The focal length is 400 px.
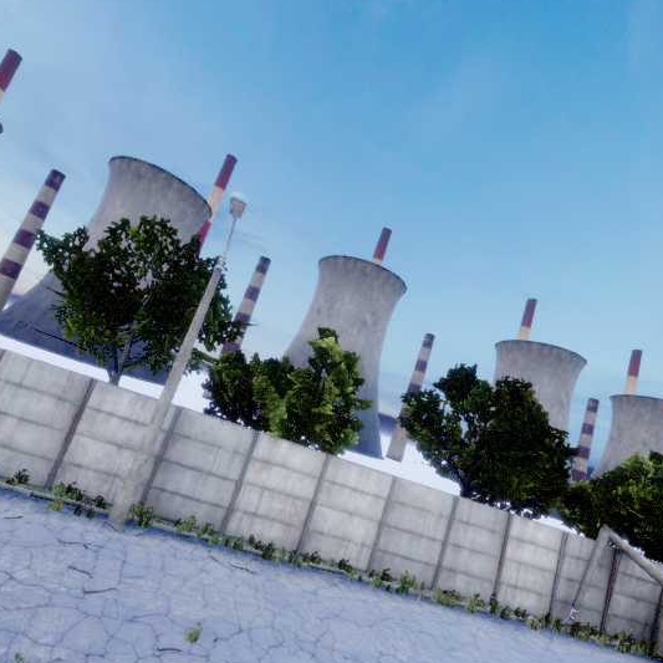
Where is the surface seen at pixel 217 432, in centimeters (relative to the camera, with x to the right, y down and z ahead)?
(-412, 368, 1409)

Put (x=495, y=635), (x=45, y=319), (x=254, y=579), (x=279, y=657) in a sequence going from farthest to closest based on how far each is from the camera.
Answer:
(x=45, y=319), (x=495, y=635), (x=254, y=579), (x=279, y=657)

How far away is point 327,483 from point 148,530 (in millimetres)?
6275

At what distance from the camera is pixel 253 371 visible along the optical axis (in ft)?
69.9

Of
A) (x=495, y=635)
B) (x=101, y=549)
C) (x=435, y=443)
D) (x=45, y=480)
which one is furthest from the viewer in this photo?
(x=435, y=443)

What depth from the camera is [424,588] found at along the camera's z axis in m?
15.5

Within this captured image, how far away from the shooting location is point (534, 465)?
19364 millimetres

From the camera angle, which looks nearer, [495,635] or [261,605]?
[261,605]

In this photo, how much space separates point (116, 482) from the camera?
13.0 m

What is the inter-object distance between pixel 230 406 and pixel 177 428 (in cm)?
582

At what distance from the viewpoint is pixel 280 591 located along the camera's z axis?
1112 cm

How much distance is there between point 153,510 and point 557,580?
672 inches

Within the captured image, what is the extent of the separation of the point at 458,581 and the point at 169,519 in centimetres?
1163

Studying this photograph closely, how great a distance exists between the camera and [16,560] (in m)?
8.33

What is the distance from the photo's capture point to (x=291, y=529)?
47.3ft

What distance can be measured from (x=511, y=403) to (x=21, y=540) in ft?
60.5

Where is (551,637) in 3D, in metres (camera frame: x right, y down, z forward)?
(8.38, 11.72, 15.05)

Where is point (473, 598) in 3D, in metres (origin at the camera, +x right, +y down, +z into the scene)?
(5.43, 10.33, 15.13)

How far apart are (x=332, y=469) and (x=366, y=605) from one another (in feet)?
14.6

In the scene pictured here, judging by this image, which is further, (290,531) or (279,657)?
(290,531)

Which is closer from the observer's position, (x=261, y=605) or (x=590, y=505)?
(x=261, y=605)

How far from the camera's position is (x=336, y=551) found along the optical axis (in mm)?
14758

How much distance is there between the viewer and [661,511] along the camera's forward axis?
21262mm
